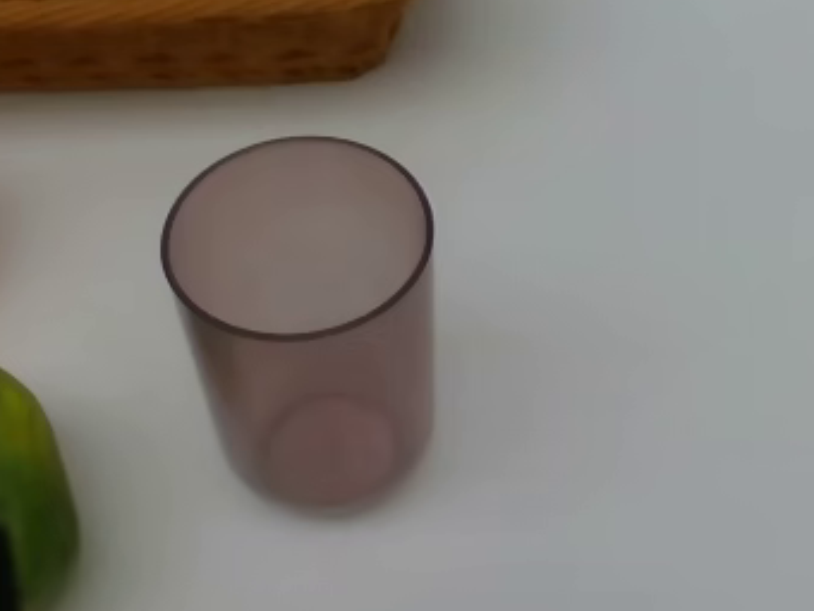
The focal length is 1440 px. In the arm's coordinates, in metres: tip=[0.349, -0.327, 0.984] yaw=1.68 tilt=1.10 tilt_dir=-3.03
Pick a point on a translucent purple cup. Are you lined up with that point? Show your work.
Translucent purple cup: at (295, 247)
Where the gripper would land if lowered vertically: below the image
Error right in the image ≈ -0.063 m
Error up in the image ≈ 0.203 m
Image right, in the arm's axes = (cos(yaw), sin(yaw)) = (cos(1.68), sin(1.68)) = (-0.109, 0.994)
Image up, in the arm's axes = (-sin(yaw), cos(yaw)) = (-0.994, -0.109)
Move = error right × image right + error up × image up = -0.063 × (-0.109, 0.994) + 0.203 × (-0.994, -0.109) = (-0.195, -0.085) m
New position = tip + move = (0.349, -0.327) + (-0.195, -0.085) = (0.154, -0.412) m
Distance to move = √((-0.195)² + (-0.085)²) = 0.213 m
Lined up (within 0.02 m)? 0.213 ≥ 0.02, so no
